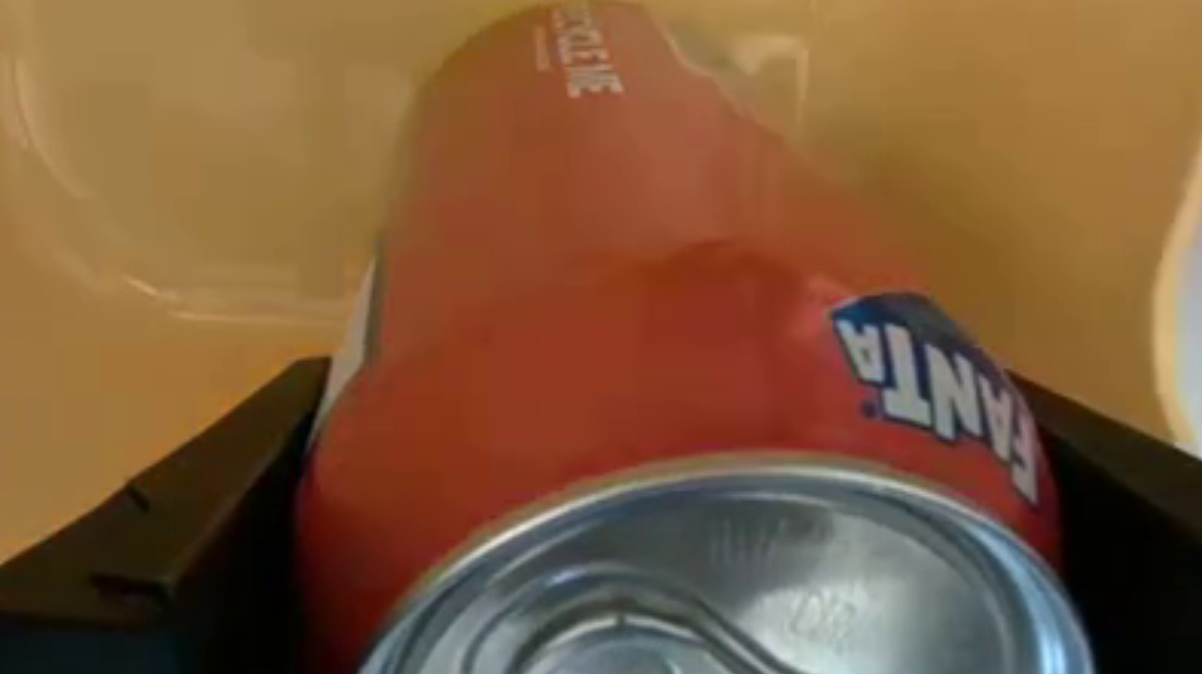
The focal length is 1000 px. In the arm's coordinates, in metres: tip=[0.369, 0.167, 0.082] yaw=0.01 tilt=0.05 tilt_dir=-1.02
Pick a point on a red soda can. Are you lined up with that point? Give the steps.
Red soda can: pixel (681, 477)
Going straight down, the gripper lands at: (686, 432)
Gap right in the image ≈ -0.007 m
Gap up in the image ≈ 0.026 m (measured in the arm's xy plane; from this camera angle, the point appears below the landing spot)
Image right, in the arm's axes = (cos(yaw), sin(yaw)) = (cos(0.01), sin(0.01)) = (1.000, 0.010)
Image up, in the arm's axes = (-sin(yaw), cos(yaw)) = (-0.010, 1.000)
Move = gap right × image right + gap up × image up = -0.007 × (1.000, 0.010) + 0.026 × (-0.010, 1.000) = (-0.007, 0.026) m
Goal = tip + move = (0.369, 0.167) + (-0.007, 0.026) = (0.362, 0.193) m
Length of the move = √((-0.007)² + 0.026²) = 0.027 m
Lined up (within 0.02 m)? 0.027 ≥ 0.02, so no
